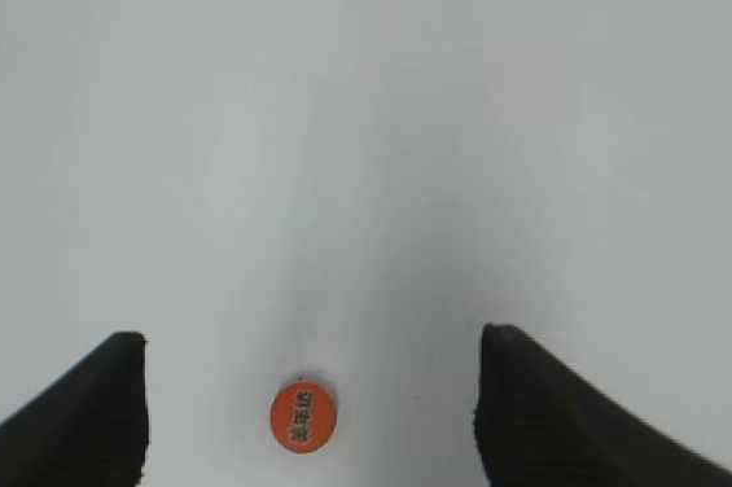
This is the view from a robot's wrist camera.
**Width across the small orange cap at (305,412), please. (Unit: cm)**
Approx. 2.7 centimetres

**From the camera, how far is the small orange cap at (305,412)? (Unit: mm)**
Approx. 268 millimetres

